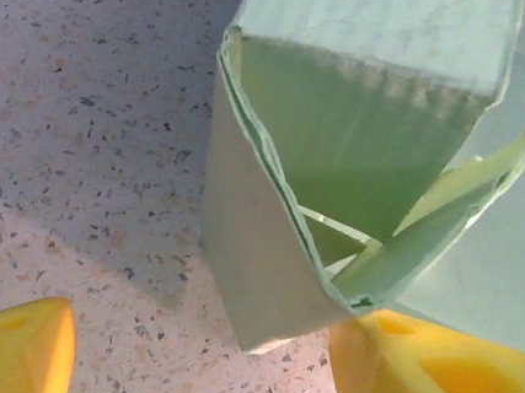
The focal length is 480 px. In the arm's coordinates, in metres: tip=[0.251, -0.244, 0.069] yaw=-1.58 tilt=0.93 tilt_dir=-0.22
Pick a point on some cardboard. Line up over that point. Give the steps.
Cardboard: pixel (365, 53)
Going straight down, the gripper lands at: (153, 341)
Error right in the picture ~ 0.013 m
Error up in the picture ~ 0.034 m
Picture right, in the arm's axes = (cos(yaw), sin(yaw)) = (cos(-1.58), sin(-1.58)) = (-0.009, -1.000)
Picture up, in the arm's axes = (-sin(yaw), cos(yaw)) = (1.000, -0.009)
Move = error right * picture right + error up * picture up = 0.013 * (-0.009, -1.000) + 0.034 * (1.000, -0.009) = (0.034, -0.013) m
Target = tip + move = (0.251, -0.244) + (0.034, -0.013) = (0.285, -0.257) m
Distance to move = sqrt(0.034**2 + (-0.013)**2) = 0.036 m
Already lined up (within 0.02 m)? 0.036 >= 0.02, so no
